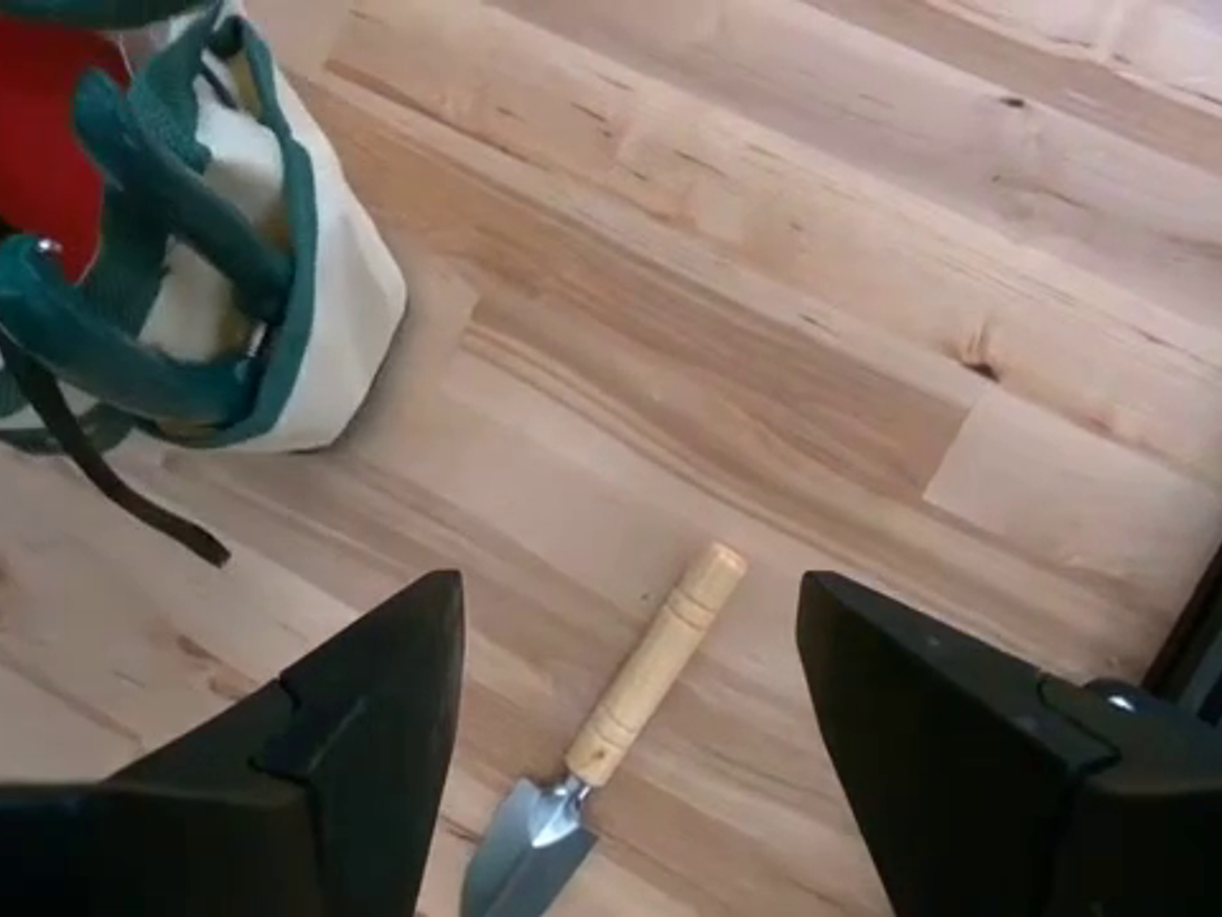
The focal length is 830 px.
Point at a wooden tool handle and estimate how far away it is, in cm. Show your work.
Position in the image: (635, 696)
Edge pixels: (581, 776), (730, 548)
Size in pixels = √((730 - 581)² + (776 - 548)²) = 272 px
Real size ≈ 9.1 cm
Distance from the camera = focal length × real size / size in pixels = 830 × 9.1 / 272 = 27.8 cm
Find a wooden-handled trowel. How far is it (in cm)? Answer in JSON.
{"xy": [538, 841], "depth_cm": 28.3}
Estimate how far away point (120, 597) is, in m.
0.322
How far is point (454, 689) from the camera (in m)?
0.098
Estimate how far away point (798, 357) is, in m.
0.278
